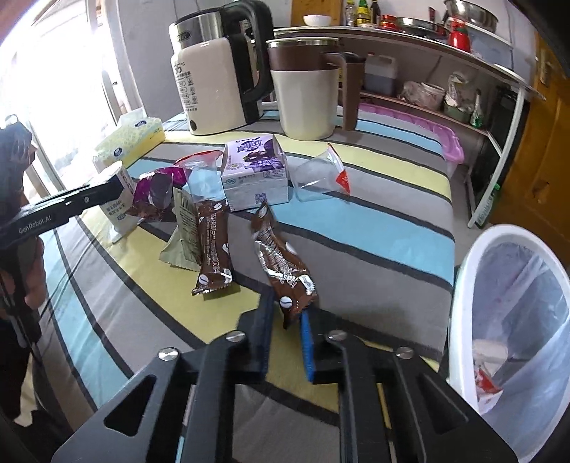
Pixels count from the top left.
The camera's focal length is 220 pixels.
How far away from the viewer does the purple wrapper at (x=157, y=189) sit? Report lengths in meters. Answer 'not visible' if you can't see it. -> 0.161 m
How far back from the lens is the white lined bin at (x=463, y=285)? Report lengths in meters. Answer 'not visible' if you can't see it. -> 0.111 m
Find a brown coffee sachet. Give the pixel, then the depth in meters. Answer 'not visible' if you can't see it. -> (x=280, y=264), 0.127 m
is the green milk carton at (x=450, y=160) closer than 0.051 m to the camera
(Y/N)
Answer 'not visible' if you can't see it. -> not visible
